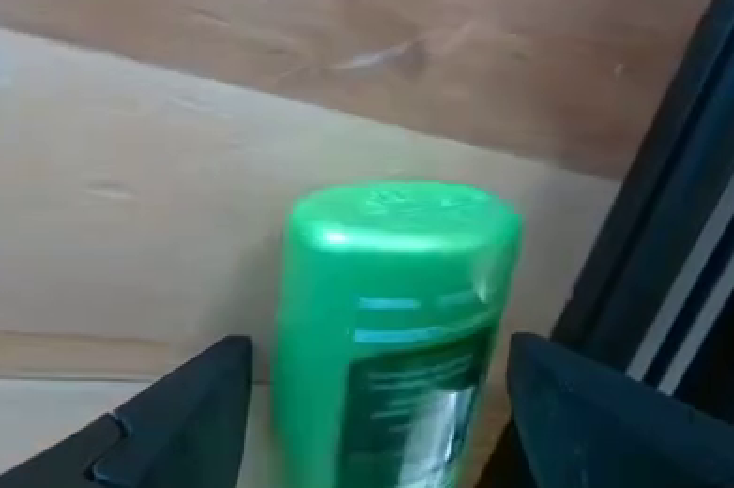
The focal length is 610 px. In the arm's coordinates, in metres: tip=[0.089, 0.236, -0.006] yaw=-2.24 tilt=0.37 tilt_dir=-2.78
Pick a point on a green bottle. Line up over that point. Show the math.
Green bottle: at (400, 252)
Spot straight below the gripper: (389, 355)
Offset right in the image ≈ -0.003 m
Offset up in the image ≈ 0.027 m
Image right, in the arm's axes = (cos(yaw), sin(yaw)) = (cos(-2.24), sin(-2.24)) = (-0.620, -0.784)
Image up, in the arm's axes = (-sin(yaw), cos(yaw)) = (0.784, -0.620)
Move = offset right · image right + offset up · image up = -0.003 · (-0.620, -0.784) + 0.027 · (0.784, -0.620) = (0.023, -0.014) m
Goal = tip + move = (0.089, 0.236) + (0.023, -0.014) = (0.112, 0.222) m
Distance to move = √(0.023² + (-0.014)²) = 0.027 m
Already lined up (within 0.02 m)? 0.027 ≥ 0.02, so no
